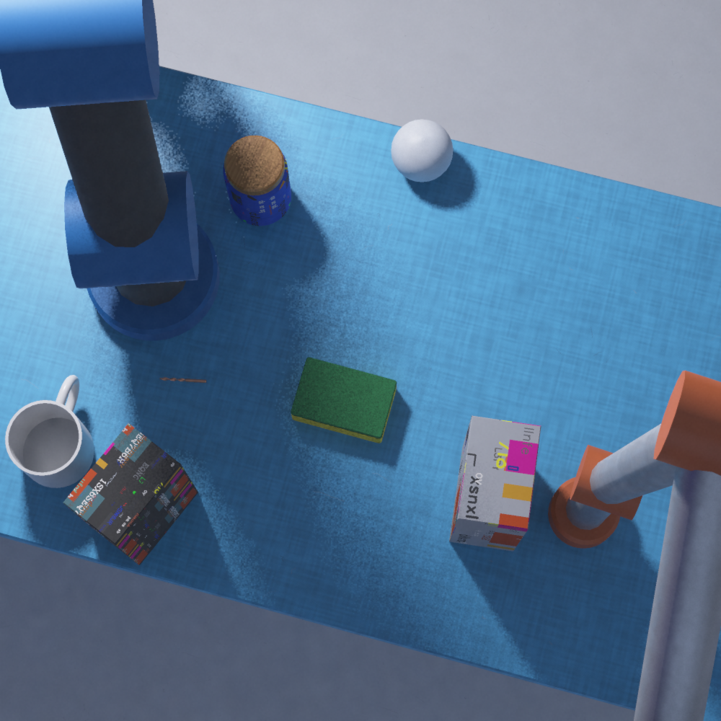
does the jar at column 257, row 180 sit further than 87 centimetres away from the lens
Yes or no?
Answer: Yes
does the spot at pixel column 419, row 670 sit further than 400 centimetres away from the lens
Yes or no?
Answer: No
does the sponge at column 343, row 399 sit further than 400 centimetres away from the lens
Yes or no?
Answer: No
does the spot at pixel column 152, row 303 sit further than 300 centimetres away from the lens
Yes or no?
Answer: No
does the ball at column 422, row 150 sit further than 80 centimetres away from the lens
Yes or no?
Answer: Yes
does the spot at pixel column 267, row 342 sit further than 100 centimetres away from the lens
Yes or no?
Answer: Yes
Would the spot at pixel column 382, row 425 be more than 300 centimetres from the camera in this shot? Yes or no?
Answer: No
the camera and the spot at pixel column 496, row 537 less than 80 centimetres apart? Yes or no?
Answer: No
